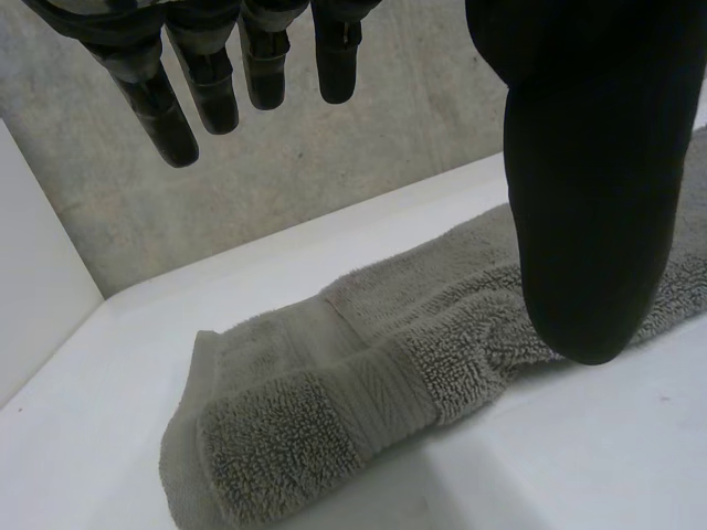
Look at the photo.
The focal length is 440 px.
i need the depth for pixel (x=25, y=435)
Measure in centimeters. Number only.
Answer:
32.1
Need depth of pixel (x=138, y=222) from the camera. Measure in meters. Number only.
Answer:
0.642
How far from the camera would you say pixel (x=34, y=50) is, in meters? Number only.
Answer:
0.558
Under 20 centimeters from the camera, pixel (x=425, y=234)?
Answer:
no
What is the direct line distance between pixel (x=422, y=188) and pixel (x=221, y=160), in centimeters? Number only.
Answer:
30.3
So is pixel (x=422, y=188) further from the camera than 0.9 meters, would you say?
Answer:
no
